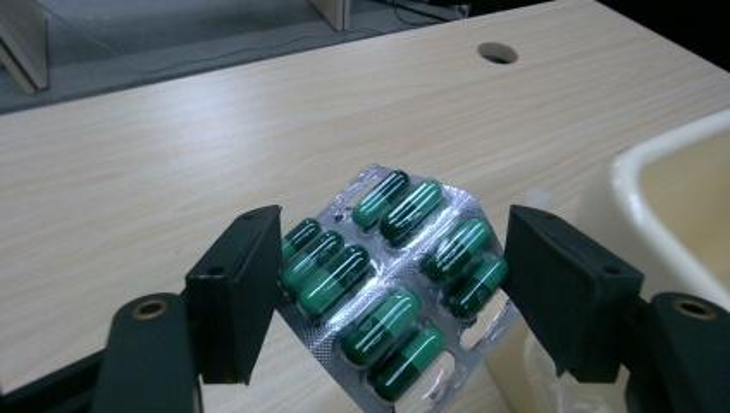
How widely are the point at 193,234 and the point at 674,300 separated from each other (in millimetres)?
269

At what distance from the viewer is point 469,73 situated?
1.378 feet

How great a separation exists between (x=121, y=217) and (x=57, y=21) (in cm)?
190.2

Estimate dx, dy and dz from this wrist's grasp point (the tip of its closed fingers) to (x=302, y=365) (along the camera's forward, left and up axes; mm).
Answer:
(106, 47, -86)

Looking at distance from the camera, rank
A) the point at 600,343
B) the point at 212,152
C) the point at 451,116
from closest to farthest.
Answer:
the point at 600,343 < the point at 212,152 < the point at 451,116

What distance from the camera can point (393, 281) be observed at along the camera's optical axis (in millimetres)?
92

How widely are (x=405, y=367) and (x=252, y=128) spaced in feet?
0.982

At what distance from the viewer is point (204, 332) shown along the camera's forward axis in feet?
0.225

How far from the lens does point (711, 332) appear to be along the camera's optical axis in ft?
0.185

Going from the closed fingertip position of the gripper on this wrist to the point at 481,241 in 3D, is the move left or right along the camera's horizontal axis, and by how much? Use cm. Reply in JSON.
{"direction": "right", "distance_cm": 2.0}

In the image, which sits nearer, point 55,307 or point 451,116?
point 55,307

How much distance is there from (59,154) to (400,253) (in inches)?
13.25

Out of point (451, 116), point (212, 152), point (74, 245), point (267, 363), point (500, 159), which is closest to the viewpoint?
point (267, 363)

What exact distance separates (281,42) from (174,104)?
1430 millimetres

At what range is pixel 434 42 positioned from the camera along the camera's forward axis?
1.497ft

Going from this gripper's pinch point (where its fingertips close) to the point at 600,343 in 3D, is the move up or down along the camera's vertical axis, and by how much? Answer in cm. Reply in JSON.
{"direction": "down", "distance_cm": 1.8}

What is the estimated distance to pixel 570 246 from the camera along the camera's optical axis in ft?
0.252

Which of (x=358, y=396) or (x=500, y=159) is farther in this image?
(x=500, y=159)

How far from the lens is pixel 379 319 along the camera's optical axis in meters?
0.084

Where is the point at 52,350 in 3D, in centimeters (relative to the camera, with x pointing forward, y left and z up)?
(21.4, 18.0, -8.3)

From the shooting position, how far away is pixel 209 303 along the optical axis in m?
0.067

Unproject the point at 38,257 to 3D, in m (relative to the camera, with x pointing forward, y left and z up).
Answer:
(0.248, 0.218, -0.034)

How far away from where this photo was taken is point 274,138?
33.3 centimetres

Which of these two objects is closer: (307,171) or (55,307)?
(55,307)

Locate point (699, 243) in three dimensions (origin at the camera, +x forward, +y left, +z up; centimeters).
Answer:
(22.6, -20.4, -2.2)

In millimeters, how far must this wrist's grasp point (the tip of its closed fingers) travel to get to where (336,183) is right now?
198

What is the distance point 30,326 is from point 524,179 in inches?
14.41
